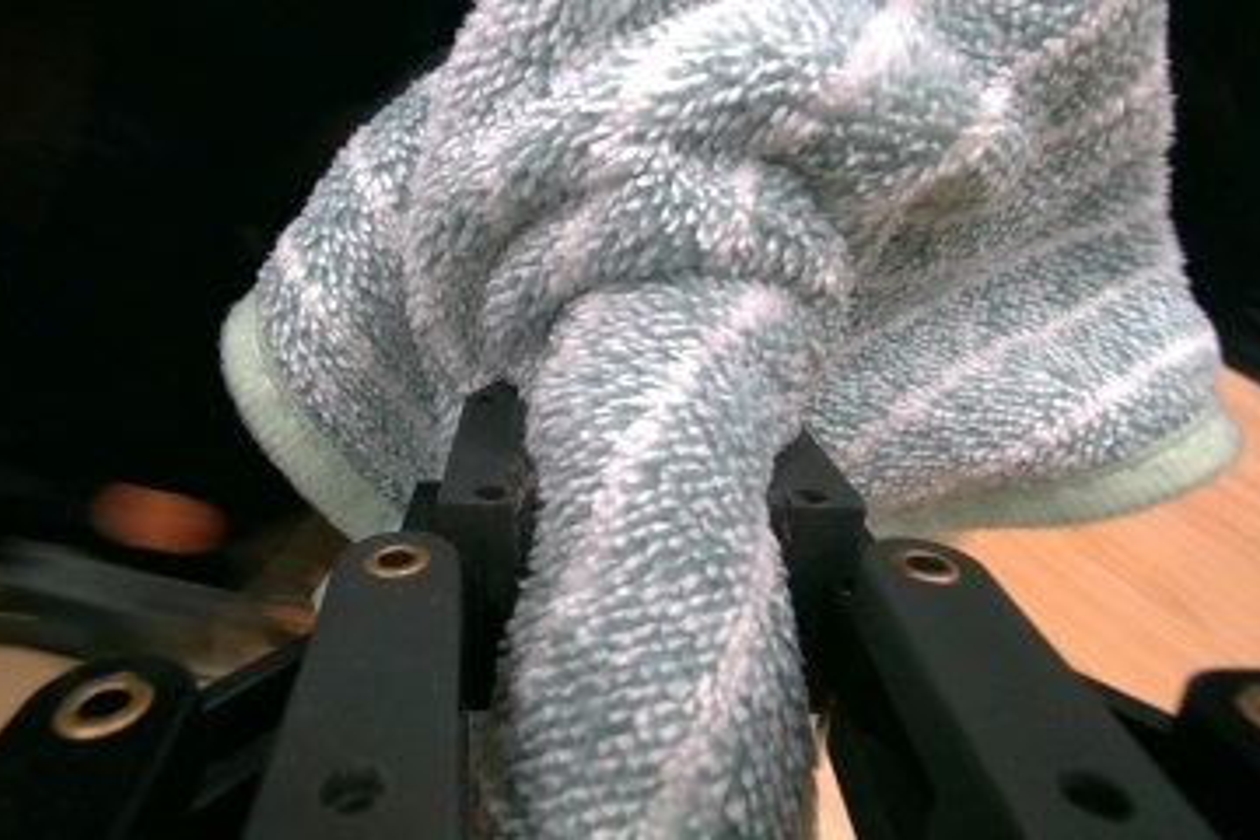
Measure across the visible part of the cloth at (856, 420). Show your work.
True size ~ 15.2 cm
Edges: (246, 420), (1230, 420)
Size in pixels = 1230 - 246 = 984 px
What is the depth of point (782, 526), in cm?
7.8
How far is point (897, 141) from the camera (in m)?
0.084
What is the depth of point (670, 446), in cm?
7.7
